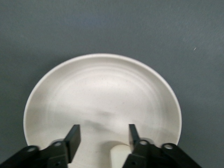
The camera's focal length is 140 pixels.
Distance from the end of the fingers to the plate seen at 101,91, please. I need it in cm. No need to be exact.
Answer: 6 cm
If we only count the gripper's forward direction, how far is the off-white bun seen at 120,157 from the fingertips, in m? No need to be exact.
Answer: 0.03 m
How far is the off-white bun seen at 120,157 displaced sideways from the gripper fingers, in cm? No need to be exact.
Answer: 2 cm right
